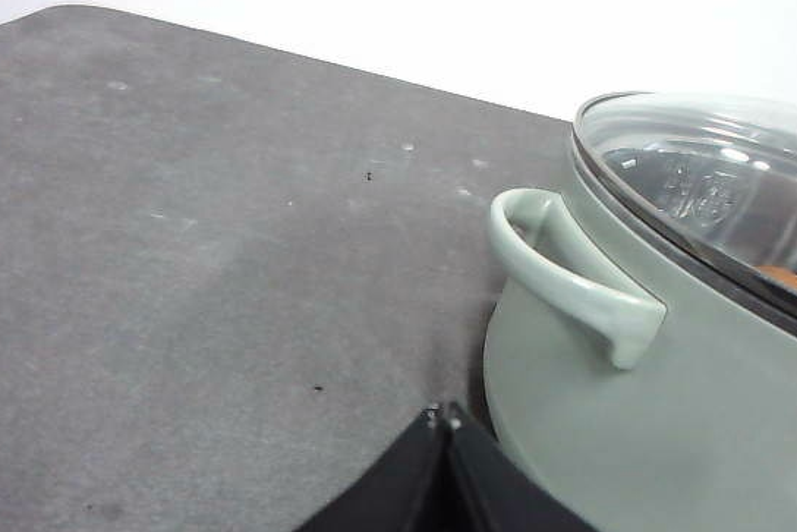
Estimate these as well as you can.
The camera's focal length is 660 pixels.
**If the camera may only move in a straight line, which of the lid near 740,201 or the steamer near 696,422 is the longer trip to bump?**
The lid

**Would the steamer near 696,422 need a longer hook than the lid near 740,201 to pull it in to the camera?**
No

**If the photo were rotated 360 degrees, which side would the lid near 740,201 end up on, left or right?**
Right

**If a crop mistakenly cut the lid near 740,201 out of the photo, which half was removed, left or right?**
Right

